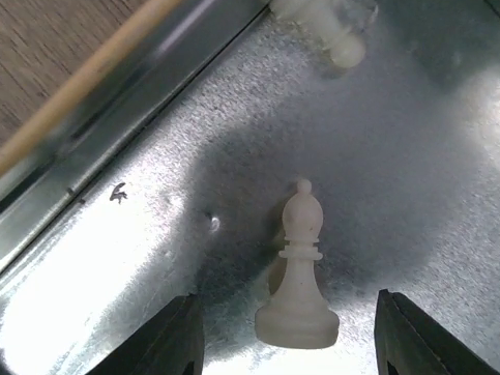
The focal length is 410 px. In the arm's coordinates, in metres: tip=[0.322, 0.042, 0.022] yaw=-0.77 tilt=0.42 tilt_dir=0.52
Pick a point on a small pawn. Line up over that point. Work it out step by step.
Small pawn: pixel (296, 319)
Where the gripper would land: (290, 318)
Error right in the image ≈ 0.001 m
Error up in the image ≈ 0.001 m
Image right, in the arm's axes = (cos(yaw), sin(yaw)) = (cos(-0.77), sin(-0.77)) = (0.718, -0.696)
Image up, in the arm's axes = (-sin(yaw), cos(yaw)) = (0.696, 0.718)
Move = error right × image right + error up × image up = 0.001 × (0.718, -0.696) + 0.001 × (0.696, 0.718) = (0.001, 0.000) m
Goal = tip + move = (0.322, 0.042) + (0.001, 0.000) = (0.323, 0.042) m
Distance to move = √(0.001² + 0.000²) = 0.001 m
Lined up to begin with (within 0.02 m)? 0.001 < 0.02, so yes
